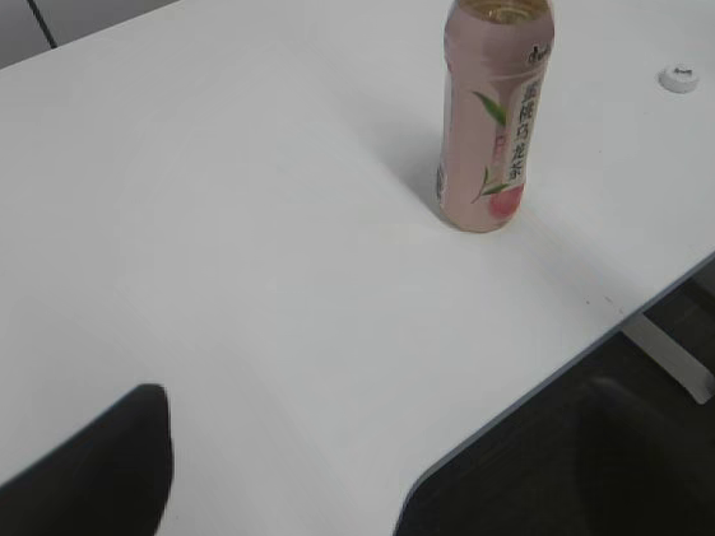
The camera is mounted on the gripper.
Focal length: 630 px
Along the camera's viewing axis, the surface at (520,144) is 39.1 cm out.
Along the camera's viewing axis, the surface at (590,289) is 41.4 cm out.
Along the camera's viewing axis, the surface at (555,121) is 51.1 cm out.
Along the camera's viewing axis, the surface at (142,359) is 40.7 cm out.
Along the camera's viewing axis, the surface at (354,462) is 35.8 cm out.
